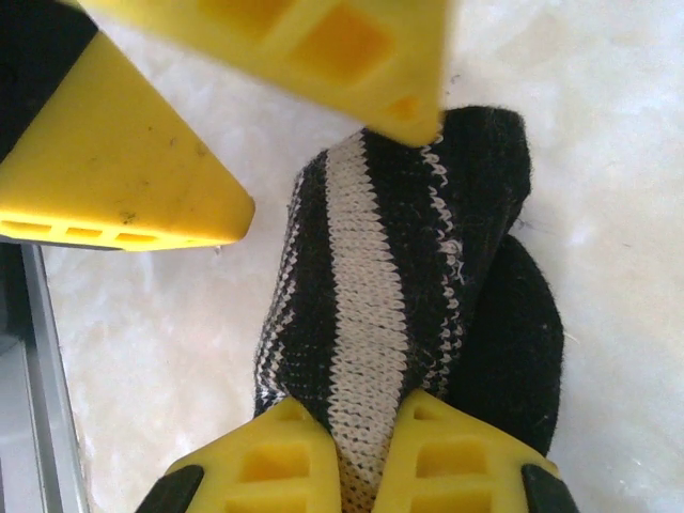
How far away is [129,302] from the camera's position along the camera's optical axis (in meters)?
0.17

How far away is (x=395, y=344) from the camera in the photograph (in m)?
0.08

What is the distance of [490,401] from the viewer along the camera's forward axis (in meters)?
0.09

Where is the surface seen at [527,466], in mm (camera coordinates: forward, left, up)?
(63, -28, -31)

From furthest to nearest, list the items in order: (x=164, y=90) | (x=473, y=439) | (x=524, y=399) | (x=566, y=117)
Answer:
1. (x=164, y=90)
2. (x=566, y=117)
3. (x=524, y=399)
4. (x=473, y=439)

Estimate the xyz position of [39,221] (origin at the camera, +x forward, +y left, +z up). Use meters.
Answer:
(0.086, 0.063, 0.008)

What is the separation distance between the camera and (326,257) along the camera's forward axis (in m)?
0.08

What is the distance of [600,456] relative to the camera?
9.4 cm

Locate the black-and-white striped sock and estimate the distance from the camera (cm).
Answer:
(374, 289), 7.8 cm

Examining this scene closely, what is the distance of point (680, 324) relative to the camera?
0.311 ft

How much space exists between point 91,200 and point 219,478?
6.6 centimetres

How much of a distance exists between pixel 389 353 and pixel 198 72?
0.587ft

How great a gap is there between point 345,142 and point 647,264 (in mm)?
79

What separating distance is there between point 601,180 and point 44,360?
0.22 metres

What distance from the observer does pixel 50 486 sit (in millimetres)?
158

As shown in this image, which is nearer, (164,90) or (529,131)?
(529,131)

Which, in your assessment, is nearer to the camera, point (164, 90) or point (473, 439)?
point (473, 439)

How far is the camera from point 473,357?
0.312 feet
